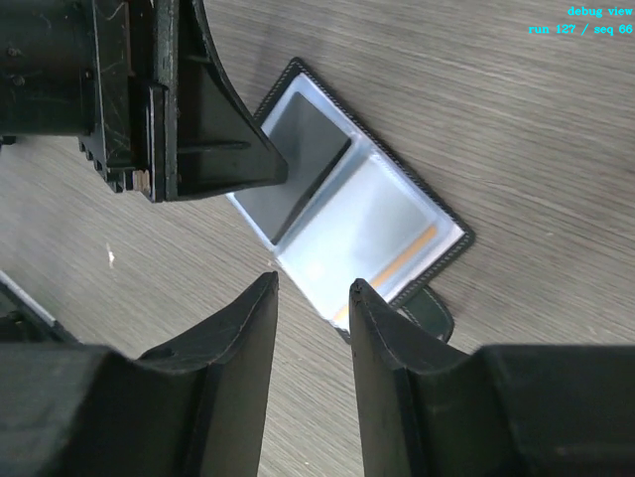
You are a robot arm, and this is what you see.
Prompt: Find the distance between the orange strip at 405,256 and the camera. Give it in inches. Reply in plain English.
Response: Around 8.6 inches.

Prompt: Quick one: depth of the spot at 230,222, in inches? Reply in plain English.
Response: Roughly 11.2 inches from the viewpoint.

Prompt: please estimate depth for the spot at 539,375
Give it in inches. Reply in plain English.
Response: Somewhere near 1.3 inches.

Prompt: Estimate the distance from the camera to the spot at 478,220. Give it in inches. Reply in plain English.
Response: That's 8.3 inches.

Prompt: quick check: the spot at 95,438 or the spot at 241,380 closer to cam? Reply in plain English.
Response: I'd say the spot at 95,438.

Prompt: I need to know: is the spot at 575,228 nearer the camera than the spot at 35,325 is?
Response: yes

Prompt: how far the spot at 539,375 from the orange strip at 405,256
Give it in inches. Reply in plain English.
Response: Around 7.4 inches.

